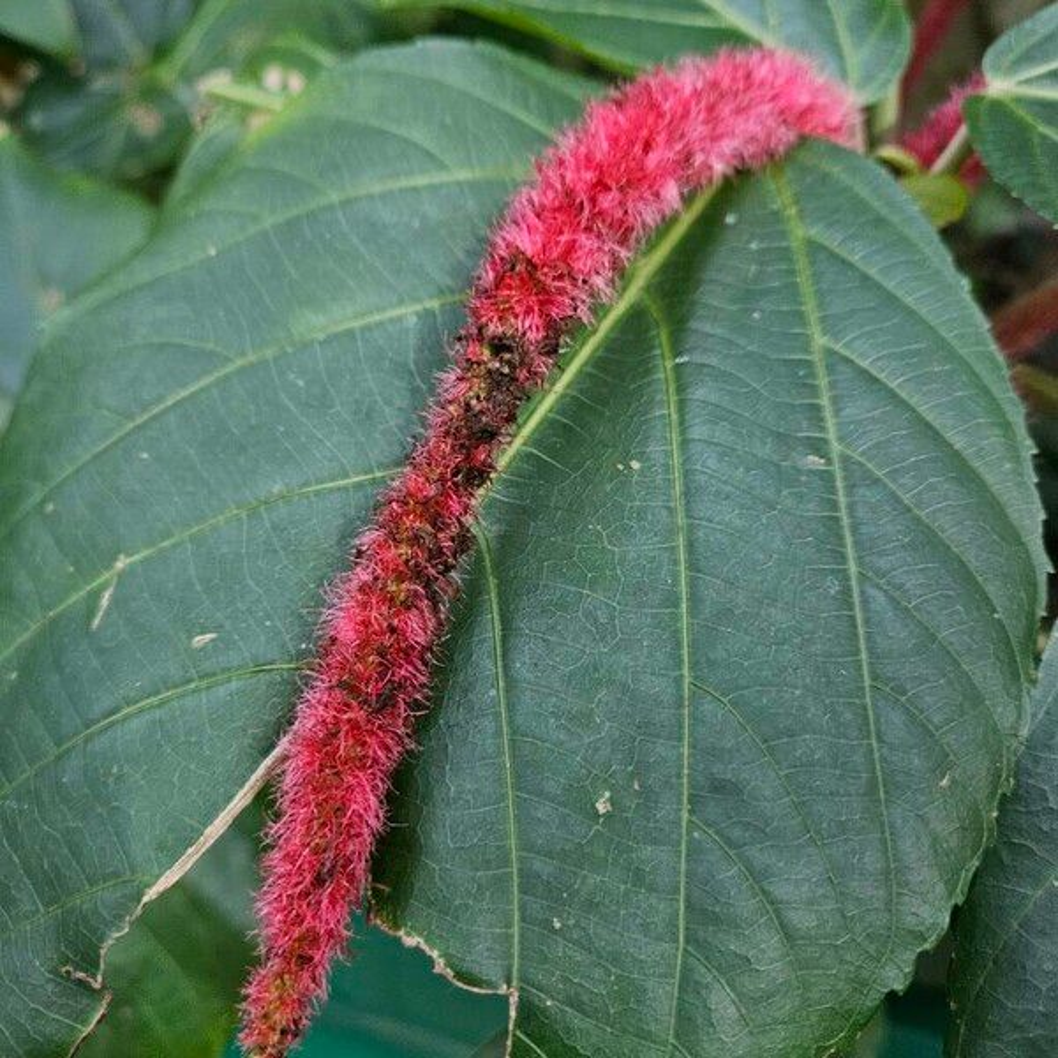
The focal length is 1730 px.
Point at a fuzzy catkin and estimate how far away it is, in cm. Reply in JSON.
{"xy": [461, 459], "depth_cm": 32.1}
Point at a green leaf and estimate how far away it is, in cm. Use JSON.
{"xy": [737, 640], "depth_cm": 31.7}
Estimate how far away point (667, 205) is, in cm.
36.0
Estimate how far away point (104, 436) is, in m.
0.342
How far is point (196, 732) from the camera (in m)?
0.314
